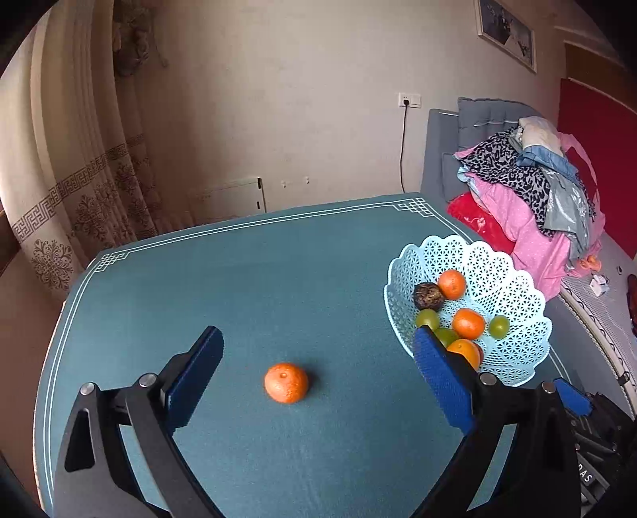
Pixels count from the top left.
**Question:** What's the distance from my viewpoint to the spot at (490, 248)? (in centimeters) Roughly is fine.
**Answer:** 28 cm.

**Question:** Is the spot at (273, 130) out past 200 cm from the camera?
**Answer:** No.

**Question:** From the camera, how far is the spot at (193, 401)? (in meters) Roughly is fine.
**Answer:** 0.07 m.

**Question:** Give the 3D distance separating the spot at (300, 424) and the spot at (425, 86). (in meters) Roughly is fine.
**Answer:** 1.77 m.

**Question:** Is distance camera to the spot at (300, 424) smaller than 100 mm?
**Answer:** No.

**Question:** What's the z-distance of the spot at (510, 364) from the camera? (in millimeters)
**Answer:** 186 mm.

